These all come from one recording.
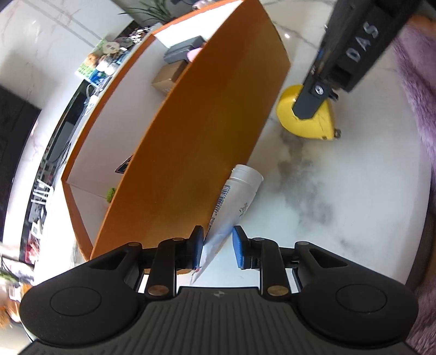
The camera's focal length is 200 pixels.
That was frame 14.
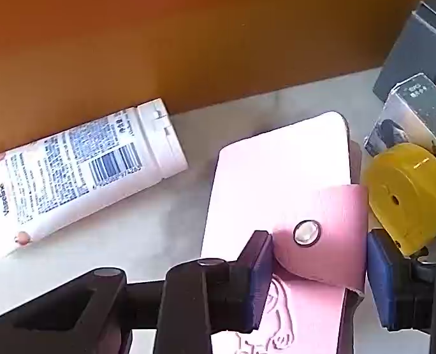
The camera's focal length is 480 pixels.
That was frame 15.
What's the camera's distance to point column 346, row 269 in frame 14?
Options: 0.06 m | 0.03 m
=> 0.06 m
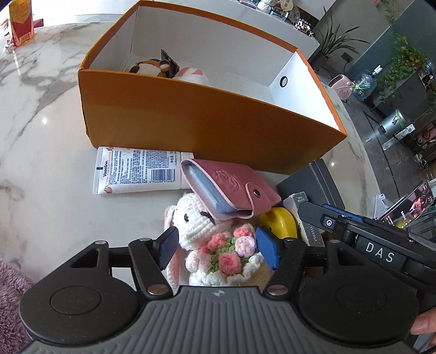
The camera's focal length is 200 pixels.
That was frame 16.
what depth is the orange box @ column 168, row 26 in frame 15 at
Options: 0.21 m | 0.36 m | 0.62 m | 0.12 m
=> 0.21 m
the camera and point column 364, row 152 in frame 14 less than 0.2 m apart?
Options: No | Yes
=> Yes
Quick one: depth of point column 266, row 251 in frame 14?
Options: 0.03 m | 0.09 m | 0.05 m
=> 0.09 m
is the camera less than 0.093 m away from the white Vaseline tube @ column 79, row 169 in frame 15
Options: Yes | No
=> No
